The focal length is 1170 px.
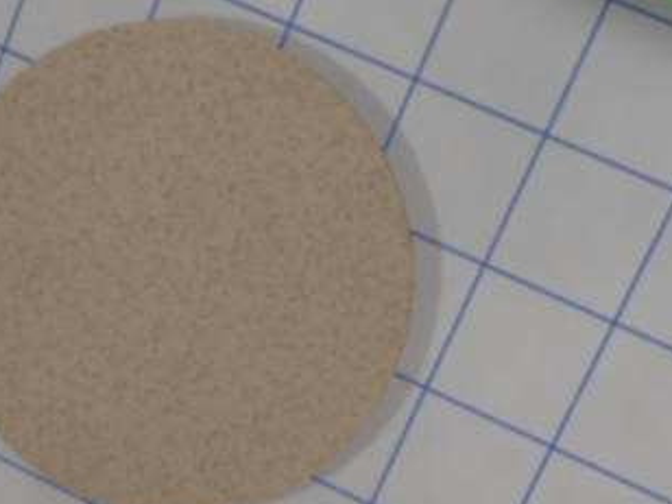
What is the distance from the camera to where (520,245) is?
0.738ft

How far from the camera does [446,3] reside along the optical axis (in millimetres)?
225

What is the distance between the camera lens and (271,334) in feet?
0.752

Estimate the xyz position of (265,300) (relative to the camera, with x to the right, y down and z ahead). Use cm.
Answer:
(-1.4, 0.9, 22.9)

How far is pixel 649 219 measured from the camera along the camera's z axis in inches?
8.70

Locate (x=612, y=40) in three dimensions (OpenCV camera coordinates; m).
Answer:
(0.050, -0.038, 0.220)

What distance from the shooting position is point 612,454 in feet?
0.736

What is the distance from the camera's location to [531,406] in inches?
8.90

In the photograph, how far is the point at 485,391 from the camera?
227 mm

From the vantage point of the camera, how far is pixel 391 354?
0.226 metres

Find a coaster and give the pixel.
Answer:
[173, 269]

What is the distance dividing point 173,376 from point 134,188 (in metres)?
0.038
